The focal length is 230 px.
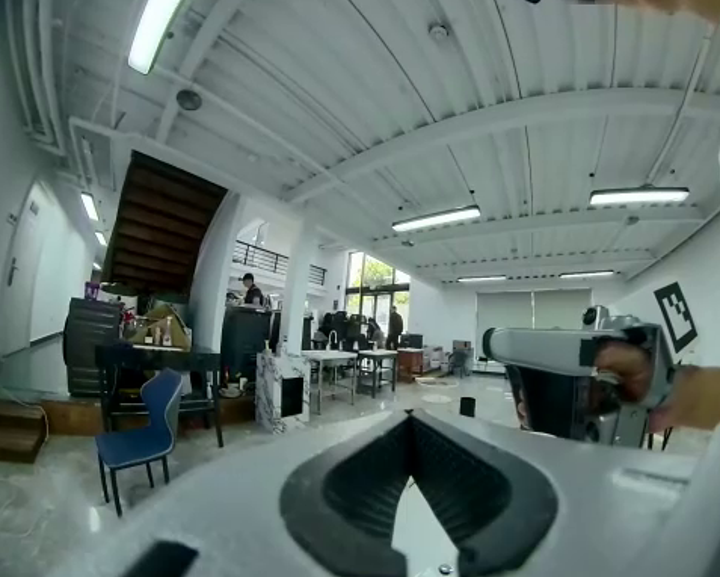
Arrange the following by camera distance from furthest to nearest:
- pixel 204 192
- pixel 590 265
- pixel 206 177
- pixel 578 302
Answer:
1. pixel 578 302
2. pixel 590 265
3. pixel 204 192
4. pixel 206 177

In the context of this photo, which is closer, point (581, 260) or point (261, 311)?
point (261, 311)

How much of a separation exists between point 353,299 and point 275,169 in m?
3.55

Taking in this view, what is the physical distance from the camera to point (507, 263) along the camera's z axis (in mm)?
4320

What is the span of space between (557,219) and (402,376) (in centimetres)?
430.4

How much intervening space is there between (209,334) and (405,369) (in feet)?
12.78

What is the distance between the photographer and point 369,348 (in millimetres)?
4431

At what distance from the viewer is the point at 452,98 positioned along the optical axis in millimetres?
1397

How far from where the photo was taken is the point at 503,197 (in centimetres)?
243.6

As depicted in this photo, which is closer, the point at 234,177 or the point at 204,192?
the point at 234,177

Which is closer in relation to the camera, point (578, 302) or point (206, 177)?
point (206, 177)

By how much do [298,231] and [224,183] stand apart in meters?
1.12

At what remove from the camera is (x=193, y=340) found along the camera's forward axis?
291.4cm

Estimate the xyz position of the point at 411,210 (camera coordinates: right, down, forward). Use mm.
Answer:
(723, -1145, 3184)

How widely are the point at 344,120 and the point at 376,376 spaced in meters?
3.73

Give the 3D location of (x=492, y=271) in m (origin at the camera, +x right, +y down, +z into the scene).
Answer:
(2.889, -0.414, 4.461)

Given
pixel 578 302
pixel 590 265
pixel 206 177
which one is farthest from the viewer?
pixel 578 302

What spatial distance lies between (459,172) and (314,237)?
2087 mm

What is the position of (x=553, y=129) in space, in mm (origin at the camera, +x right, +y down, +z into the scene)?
(1569, -1417, 1302)

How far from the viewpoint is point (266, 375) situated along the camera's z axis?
2.31 m

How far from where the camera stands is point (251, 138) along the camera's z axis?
2.06 m

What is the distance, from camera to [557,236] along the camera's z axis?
2973 mm

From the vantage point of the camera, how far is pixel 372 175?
2.54m
